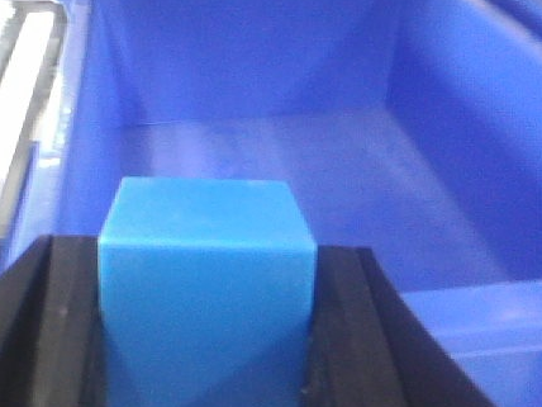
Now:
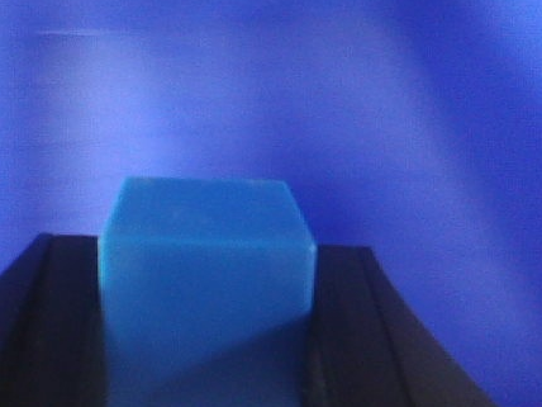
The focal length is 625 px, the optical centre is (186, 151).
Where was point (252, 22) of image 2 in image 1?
[283, 112]
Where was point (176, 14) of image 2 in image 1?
[228, 107]
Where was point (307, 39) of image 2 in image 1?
[323, 122]
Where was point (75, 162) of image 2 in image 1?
hidden
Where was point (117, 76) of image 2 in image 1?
[188, 147]
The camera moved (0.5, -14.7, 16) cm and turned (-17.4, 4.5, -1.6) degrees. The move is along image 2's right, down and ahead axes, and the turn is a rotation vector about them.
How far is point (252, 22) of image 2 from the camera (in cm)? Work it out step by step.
In image 1: (283, 112)
Lens distortion: small
Corrected for the turn = (283, 112) rotated by (17.4, -4.5, 1.6) degrees = (242, -85)
Parallax in y = -85 − 22 = -107 px
Pixels from centre = -85 − 151 = -236 px
Depth = (focal length × move down − pixels from centre × move ahead) ÷ parallax = (625 × (-14.7) − (-236) × 16) ÷ (-107) = (-9187.5 − (-3776)) ÷ (-107) = -5411.5 ÷ (-107) = 50.6 cm
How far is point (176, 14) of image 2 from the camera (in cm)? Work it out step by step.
In image 1: (228, 107)
Lens distortion: small
Corrected for the turn = (228, 107) rotated by (17.4, -4.5, 1.6) degrees = (184, -93)
Parallax in y = -93 − 14 = -107 px
Pixels from centre = -93 − 151 = -244 px
Depth = (focal length × move down − pixels from centre × move ahead) ÷ parallax = (625 × (-14.7) − (-244) × 16) ÷ (-107) = (-9187.5 − (-3904)) ÷ (-107) = -5283.5 ÷ (-107) = 49.4 cm
